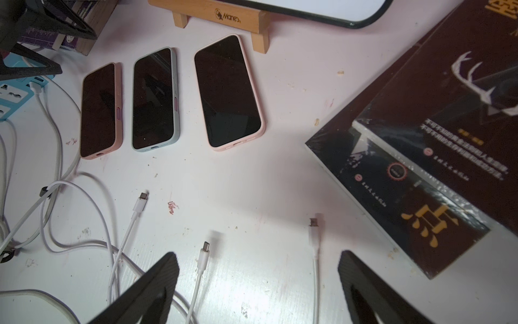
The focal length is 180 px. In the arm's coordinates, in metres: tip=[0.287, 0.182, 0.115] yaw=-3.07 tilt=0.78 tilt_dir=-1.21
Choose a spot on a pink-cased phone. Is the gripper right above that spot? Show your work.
Pink-cased phone: pixel (258, 134)
Spot straight below the gripper: (283, 239)
Offset right in the image ≈ -0.024 m
Offset up in the image ≈ 0.108 m
Image right, in the arm's axes = (cos(yaw), sin(yaw)) = (cos(-3.07), sin(-3.07)) = (-0.997, -0.072)
Image up, in the arm's axes = (-sin(yaw), cos(yaw)) = (0.072, -0.997)
Move = offset right * image right + offset up * image up = -0.024 * (-0.997, -0.072) + 0.108 * (0.072, -0.997) = (0.032, -0.106) m
Target = tip + move = (0.287, 0.182) + (0.032, -0.106) = (0.319, 0.076) m
Length of the move = sqrt(0.032^2 + (-0.106)^2) = 0.111 m
Lined up (within 0.02 m)? 0.111 >= 0.02, so no
